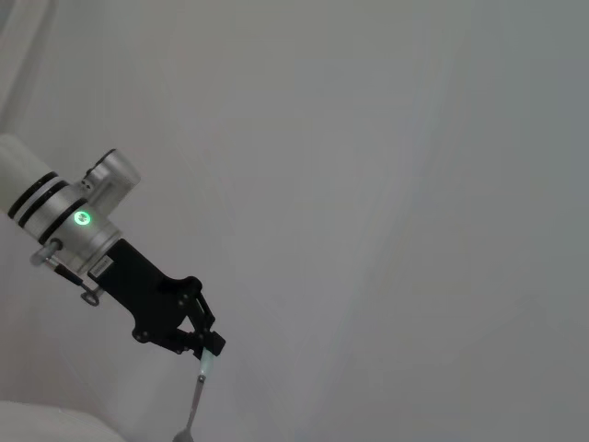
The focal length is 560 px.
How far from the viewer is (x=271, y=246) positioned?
656 millimetres

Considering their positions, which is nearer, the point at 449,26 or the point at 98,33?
the point at 449,26

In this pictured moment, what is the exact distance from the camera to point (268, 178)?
0.68 meters

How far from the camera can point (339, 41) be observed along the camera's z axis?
2.164ft

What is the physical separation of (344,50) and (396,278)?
10.87 inches

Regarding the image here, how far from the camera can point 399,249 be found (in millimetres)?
571

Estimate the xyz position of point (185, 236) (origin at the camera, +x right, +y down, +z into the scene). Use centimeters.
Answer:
(-15.0, 1.8, 72.7)

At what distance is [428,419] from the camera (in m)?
0.52

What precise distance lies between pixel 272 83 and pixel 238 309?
283 millimetres

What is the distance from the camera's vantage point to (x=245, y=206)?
68.5 centimetres

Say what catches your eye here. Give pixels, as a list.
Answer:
- spoon (196,401)

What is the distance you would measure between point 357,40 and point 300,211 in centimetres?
20.8

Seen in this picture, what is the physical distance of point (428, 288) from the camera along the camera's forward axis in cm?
54.7

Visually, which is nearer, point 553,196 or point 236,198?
point 553,196

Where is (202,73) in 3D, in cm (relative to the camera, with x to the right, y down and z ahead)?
(-13.2, -20.1, 75.4)

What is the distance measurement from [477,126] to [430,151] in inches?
2.01

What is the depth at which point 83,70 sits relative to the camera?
886mm
